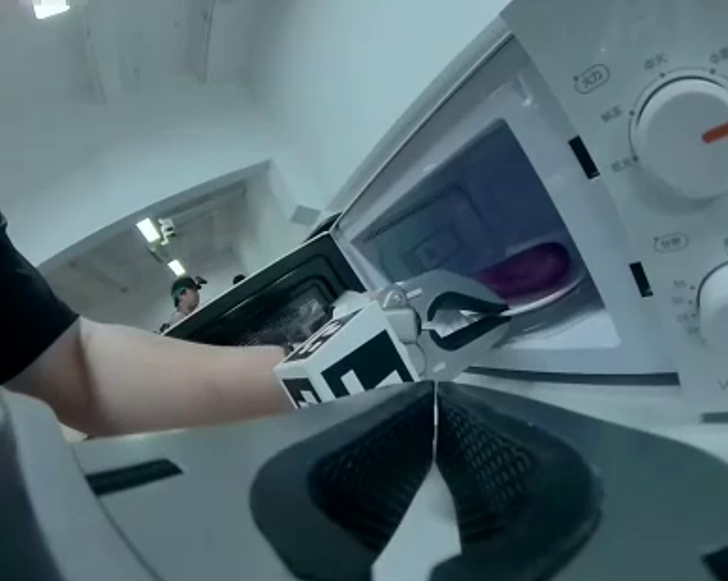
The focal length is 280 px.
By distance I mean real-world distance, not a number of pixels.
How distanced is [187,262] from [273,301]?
533.4cm

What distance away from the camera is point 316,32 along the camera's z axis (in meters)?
1.44

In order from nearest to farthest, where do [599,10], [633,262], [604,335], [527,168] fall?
1. [599,10]
2. [633,262]
3. [604,335]
4. [527,168]

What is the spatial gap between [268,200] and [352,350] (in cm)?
318.4

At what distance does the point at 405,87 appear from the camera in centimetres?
121.7

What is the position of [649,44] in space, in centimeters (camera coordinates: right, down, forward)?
(8.6, -7.8, 3.9)

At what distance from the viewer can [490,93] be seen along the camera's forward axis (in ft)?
0.41

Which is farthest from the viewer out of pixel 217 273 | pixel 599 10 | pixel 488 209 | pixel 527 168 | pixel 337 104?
pixel 217 273

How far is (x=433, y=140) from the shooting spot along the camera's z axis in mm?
178

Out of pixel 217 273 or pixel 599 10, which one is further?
pixel 217 273

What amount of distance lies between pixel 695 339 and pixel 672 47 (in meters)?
0.13

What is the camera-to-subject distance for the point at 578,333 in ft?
0.63

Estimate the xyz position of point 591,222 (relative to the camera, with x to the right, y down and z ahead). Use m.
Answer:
(0.126, -0.035, 0.122)

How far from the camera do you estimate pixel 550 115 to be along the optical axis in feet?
0.35

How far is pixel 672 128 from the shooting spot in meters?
0.04

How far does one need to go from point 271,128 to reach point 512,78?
2917mm

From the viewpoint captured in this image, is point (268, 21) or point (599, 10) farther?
point (268, 21)

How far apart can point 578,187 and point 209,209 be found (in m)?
5.13

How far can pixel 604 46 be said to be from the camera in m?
0.05

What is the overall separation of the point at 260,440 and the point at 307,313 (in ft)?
1.09

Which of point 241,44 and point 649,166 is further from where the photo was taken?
point 241,44

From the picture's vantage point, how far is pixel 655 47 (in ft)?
0.13

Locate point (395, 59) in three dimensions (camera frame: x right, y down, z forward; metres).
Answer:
(0.099, -1.155, 1.156)
